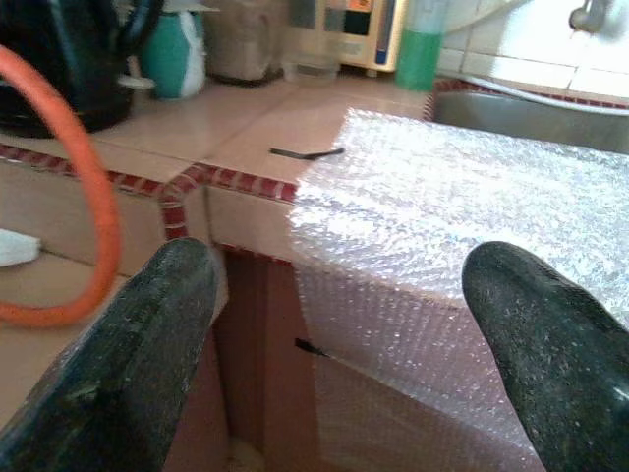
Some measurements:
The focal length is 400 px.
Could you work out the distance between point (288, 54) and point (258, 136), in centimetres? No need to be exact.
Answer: About 23 centimetres.
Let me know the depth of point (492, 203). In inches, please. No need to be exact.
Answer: About 12 inches.
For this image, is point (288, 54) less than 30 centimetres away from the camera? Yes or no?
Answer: No.
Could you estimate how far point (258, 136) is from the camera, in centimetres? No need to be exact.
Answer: About 41 centimetres.
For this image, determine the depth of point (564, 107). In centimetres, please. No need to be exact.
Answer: About 62 centimetres.
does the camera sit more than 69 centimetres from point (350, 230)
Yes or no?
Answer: No.
